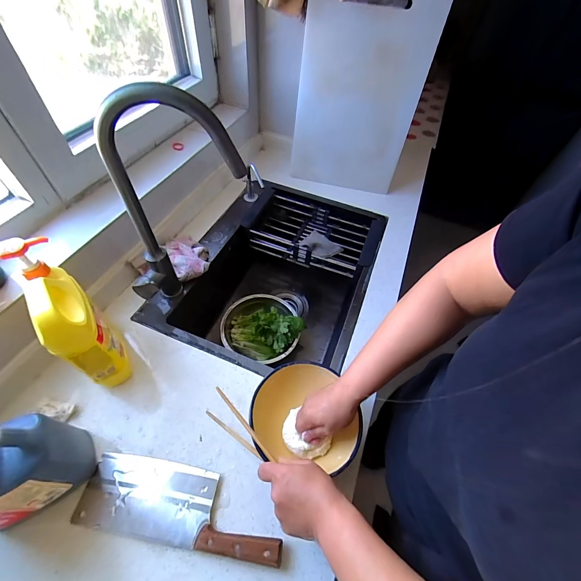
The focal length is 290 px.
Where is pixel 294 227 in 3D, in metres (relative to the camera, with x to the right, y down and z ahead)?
(0.014, -0.202, 0.923)

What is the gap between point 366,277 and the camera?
0.72 m

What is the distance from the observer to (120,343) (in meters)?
0.50

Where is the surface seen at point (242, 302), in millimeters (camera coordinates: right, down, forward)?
(-135, 35, 814)

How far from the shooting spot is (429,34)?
657 mm

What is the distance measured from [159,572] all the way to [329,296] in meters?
0.82

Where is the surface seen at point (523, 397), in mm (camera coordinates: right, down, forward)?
(158, 73, 196)

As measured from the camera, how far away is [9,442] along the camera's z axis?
0.33 m

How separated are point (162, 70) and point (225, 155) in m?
0.81

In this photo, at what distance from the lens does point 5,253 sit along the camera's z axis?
37.8 cm

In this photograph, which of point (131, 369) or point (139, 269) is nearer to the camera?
point (131, 369)

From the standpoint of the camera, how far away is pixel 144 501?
0.42 m

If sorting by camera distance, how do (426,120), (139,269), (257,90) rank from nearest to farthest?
(139,269) → (257,90) → (426,120)

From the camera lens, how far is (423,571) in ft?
1.05

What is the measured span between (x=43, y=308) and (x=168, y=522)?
338 mm

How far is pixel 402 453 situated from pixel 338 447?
0.356 feet

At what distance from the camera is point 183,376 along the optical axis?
54.3 centimetres

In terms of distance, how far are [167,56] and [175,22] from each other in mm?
164

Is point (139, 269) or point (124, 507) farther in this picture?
point (139, 269)

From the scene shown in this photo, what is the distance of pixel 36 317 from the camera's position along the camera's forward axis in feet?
1.17

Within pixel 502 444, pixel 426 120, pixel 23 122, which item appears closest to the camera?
pixel 502 444

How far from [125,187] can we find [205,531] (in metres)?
0.50

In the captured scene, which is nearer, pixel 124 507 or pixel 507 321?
pixel 507 321
